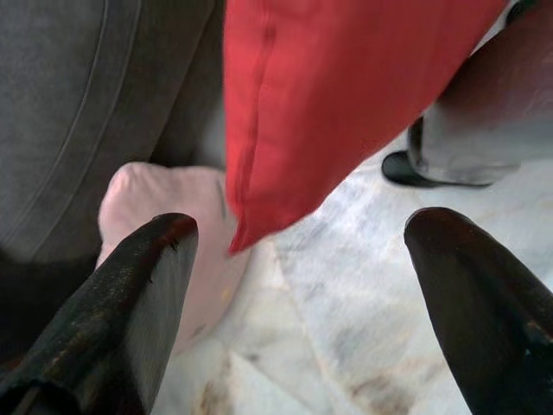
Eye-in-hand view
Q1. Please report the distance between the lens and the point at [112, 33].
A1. About 43.5 centimeters.

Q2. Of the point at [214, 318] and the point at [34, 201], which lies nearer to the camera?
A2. The point at [34, 201].

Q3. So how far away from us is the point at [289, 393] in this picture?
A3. About 78.9 centimeters.

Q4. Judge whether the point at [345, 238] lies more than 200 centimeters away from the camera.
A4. Nope.

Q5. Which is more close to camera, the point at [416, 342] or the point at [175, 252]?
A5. The point at [175, 252].

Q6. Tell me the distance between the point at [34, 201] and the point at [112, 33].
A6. About 24.4 centimeters.

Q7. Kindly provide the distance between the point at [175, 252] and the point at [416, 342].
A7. About 70.0 centimeters.

